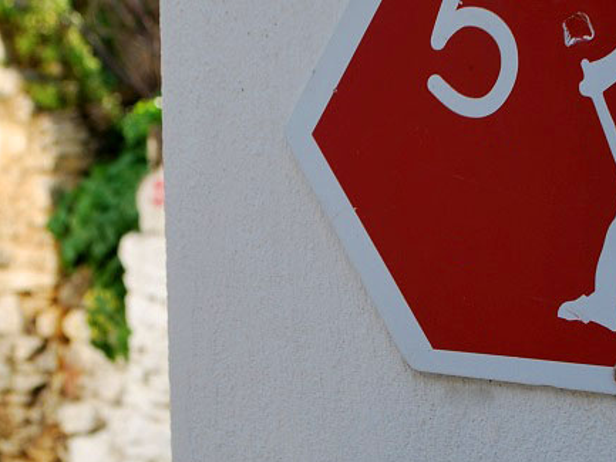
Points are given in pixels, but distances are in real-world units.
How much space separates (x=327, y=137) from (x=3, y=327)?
470 centimetres

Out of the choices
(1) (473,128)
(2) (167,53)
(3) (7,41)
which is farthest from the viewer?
(3) (7,41)

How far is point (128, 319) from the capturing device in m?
5.14

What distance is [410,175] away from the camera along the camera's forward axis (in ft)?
4.37

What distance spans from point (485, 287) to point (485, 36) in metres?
0.25

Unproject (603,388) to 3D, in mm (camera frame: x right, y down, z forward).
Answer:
(275, 147, 1220)

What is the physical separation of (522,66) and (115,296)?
4221mm

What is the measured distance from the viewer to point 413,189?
1.33 meters

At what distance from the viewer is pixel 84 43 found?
601cm

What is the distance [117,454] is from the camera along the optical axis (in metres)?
5.37

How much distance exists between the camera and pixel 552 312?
1.25m

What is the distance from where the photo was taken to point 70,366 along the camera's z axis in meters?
5.70

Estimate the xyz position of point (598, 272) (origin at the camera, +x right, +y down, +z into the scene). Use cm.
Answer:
(27, 4, 122)

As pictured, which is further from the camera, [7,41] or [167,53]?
[7,41]

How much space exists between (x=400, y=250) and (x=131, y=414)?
12.5ft

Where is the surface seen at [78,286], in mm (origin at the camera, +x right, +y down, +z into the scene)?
(-1031, 250, 5764)

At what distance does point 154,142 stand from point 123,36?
3.43 feet

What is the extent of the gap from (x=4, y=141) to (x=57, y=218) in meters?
0.47

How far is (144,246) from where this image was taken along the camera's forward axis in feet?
16.3

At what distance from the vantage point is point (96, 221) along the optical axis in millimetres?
5576

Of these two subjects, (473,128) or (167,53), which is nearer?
(473,128)

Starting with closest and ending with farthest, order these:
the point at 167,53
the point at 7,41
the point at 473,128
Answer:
the point at 473,128 < the point at 167,53 < the point at 7,41
